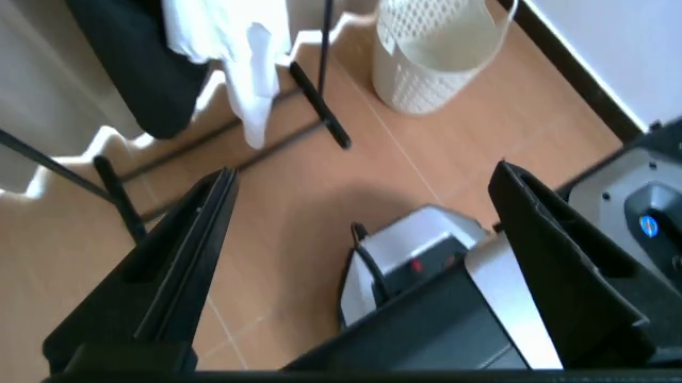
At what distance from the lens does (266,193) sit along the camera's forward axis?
1196mm

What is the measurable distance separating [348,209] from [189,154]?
594 millimetres

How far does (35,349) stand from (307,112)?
1.111 meters

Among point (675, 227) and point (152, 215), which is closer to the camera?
point (675, 227)

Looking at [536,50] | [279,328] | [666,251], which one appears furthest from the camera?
[536,50]

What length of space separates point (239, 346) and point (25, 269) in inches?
27.58

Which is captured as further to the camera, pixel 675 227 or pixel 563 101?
pixel 563 101

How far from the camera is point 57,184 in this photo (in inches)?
45.21

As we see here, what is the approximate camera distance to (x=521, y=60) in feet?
4.833

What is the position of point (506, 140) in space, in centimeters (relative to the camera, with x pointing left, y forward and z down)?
(-65.2, 132.9, -19.6)

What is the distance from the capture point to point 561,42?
1.404 metres

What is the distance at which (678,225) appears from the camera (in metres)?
0.304

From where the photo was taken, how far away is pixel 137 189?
116.9cm

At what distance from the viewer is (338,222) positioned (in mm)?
1179

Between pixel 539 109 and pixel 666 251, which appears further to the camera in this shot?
pixel 539 109

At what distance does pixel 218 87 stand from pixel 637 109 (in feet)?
5.079

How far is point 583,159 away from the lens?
1.323 metres

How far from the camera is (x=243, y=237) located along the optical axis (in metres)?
1.141

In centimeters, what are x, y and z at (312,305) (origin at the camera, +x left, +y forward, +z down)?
(8.0, 108.7, 36.2)

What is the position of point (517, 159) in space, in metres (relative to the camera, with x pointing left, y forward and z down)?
(-0.682, 1.306, -0.123)

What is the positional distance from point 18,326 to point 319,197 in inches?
37.78

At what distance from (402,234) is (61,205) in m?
1.105

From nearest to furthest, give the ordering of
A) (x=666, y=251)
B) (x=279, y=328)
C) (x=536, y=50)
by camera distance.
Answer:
(x=666, y=251)
(x=279, y=328)
(x=536, y=50)
